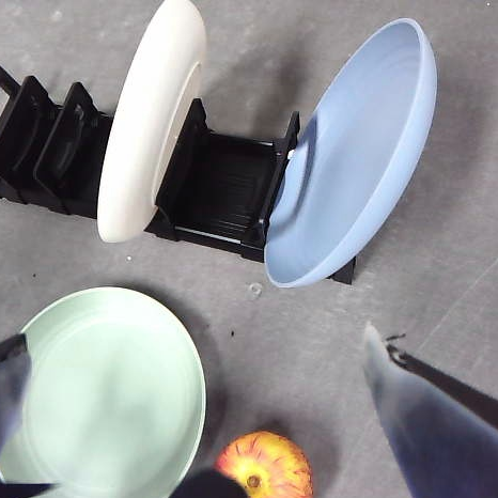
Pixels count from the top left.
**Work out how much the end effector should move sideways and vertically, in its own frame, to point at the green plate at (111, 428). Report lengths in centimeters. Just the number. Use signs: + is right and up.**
-7.7, -21.7

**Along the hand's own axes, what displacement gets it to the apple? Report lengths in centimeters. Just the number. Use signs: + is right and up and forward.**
+4.0, -17.4, +13.8

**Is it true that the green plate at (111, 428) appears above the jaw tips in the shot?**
no

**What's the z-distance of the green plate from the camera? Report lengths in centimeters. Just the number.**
41.6

